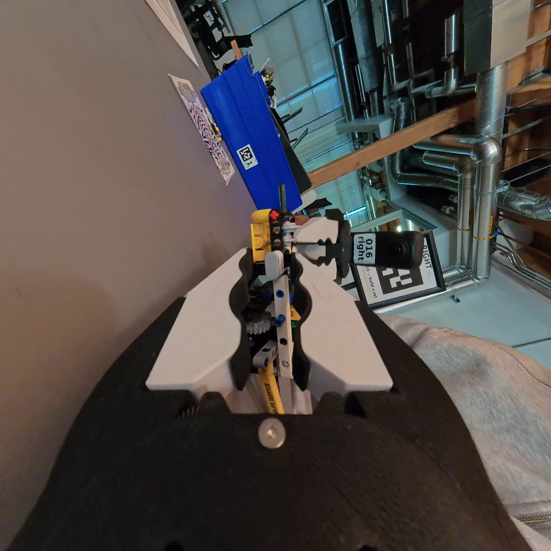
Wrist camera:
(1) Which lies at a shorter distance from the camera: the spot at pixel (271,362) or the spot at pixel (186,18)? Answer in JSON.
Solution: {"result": "spot at pixel (271,362)"}
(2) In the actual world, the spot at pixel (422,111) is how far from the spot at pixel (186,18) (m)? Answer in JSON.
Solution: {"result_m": 3.45}
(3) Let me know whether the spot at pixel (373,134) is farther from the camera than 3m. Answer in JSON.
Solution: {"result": true}
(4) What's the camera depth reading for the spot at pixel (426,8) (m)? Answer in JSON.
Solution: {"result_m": 2.93}
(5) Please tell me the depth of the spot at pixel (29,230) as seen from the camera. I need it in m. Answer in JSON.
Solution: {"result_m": 0.09}
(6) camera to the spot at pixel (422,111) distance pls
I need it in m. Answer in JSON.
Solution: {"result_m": 3.44}
